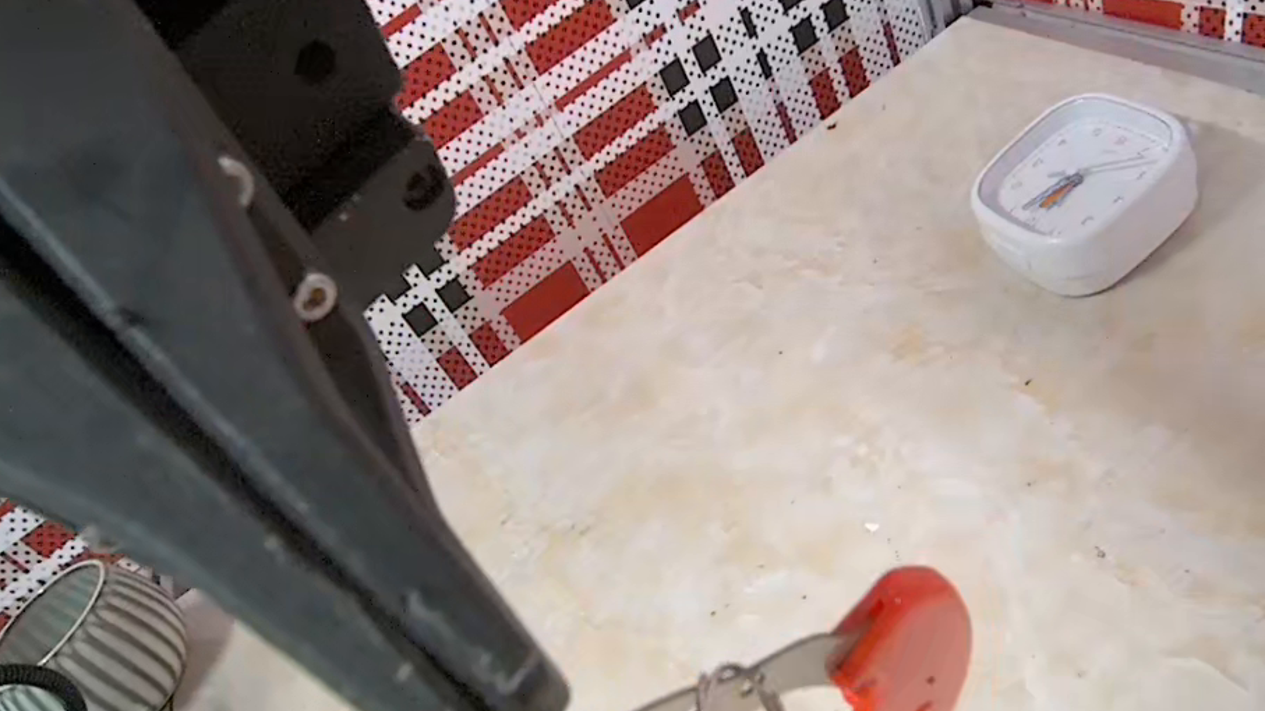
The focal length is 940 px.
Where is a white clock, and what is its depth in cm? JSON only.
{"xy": [1091, 188], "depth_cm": 46.4}
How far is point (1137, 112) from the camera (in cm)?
46.9
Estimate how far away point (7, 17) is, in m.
0.087
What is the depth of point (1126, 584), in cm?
36.6
